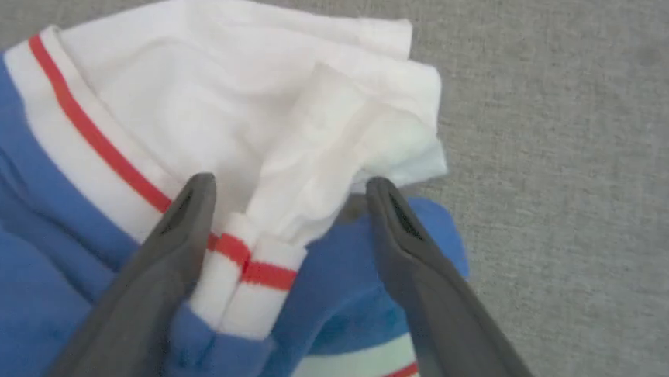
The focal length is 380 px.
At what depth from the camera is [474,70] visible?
14.7 centimetres

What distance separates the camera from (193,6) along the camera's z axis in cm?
12.9

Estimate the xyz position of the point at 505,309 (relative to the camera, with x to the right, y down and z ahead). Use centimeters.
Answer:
(5.5, 3.9, 13.8)

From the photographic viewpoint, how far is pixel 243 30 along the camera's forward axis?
0.426 feet

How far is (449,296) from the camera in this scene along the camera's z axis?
0.255 feet

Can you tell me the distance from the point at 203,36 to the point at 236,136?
4.1 cm

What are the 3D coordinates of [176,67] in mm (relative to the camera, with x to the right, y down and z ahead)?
(-54, -41, 123)

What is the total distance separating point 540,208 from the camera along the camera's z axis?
0.143 meters

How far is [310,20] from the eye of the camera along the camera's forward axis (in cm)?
13.6

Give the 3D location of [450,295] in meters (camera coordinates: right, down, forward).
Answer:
(0.021, 0.020, 0.078)

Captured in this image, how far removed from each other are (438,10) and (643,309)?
125 mm

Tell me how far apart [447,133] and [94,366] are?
125 millimetres

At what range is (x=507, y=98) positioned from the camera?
0.480 ft

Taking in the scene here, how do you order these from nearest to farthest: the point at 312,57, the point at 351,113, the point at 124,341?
1. the point at 124,341
2. the point at 351,113
3. the point at 312,57

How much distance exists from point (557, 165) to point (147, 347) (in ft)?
0.461

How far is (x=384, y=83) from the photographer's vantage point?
0.132 m

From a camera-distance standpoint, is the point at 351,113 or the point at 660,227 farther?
the point at 660,227

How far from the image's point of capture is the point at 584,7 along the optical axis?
15.4 cm

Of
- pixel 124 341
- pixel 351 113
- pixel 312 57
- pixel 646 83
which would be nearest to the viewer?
pixel 124 341

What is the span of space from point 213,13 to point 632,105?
157 mm

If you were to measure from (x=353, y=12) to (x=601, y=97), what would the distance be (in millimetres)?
96

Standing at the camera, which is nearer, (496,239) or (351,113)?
(351,113)
